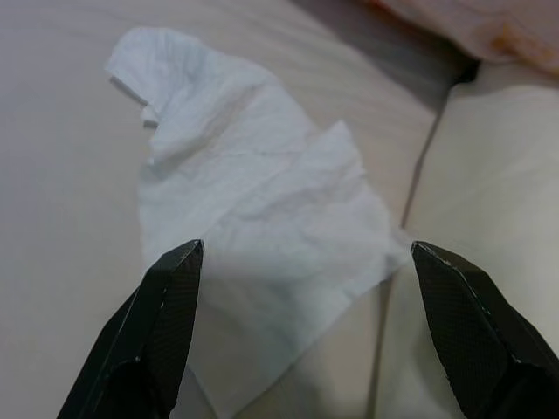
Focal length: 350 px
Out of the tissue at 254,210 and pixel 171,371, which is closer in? Pixel 171,371.
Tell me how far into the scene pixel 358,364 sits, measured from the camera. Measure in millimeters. ~115 millimeters.
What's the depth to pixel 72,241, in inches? ~5.3 inches.
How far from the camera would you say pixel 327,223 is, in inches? ~5.2 inches.
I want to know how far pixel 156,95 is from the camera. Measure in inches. ~6.7 inches.
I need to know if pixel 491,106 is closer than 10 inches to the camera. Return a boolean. True
